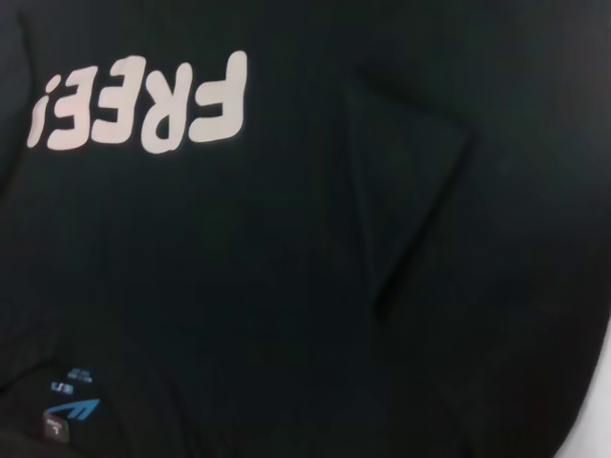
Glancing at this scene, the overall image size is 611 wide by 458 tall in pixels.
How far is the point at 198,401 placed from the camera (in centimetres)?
26.2

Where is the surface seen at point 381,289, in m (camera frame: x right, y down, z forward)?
(0.028, 0.024, 0.231)

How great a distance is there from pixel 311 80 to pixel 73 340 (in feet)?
0.611

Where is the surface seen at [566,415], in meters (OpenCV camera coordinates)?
(0.083, 0.060, 0.189)

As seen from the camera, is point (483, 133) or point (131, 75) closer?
point (483, 133)

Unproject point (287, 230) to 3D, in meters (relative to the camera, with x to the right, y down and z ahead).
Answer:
(-0.011, 0.000, 0.261)

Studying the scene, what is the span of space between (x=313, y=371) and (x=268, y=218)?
7.4 centimetres

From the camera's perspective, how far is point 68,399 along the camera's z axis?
30.3cm

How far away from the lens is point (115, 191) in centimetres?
32.8

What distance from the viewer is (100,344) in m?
0.302

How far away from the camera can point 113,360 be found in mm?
294

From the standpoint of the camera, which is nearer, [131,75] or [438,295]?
[438,295]

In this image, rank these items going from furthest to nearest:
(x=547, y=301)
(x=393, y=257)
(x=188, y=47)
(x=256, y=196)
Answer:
(x=188, y=47)
(x=256, y=196)
(x=393, y=257)
(x=547, y=301)

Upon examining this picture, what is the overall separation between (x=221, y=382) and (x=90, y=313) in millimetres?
98

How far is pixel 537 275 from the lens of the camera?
0.664 ft

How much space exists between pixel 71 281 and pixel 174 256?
0.076 m

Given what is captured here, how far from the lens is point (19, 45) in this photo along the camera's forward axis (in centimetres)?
42.2

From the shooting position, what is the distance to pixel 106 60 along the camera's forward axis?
1.196ft

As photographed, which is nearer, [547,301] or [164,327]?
[547,301]

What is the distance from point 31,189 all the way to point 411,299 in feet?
0.872

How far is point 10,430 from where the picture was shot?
0.320 meters

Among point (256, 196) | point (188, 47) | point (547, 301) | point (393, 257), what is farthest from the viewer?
point (188, 47)

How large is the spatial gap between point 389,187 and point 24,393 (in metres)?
0.233
